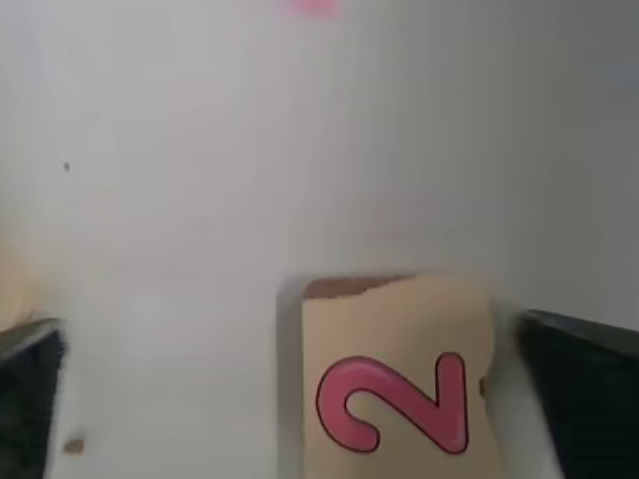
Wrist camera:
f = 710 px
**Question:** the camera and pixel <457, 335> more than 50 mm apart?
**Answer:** yep

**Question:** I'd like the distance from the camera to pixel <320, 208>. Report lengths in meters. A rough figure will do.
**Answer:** 0.11 m

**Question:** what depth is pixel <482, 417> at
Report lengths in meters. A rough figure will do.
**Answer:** 0.11 m

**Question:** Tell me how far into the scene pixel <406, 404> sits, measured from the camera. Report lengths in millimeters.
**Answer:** 105 mm

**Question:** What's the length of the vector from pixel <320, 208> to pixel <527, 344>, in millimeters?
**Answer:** 37 mm

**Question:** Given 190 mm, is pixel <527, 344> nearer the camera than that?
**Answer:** yep

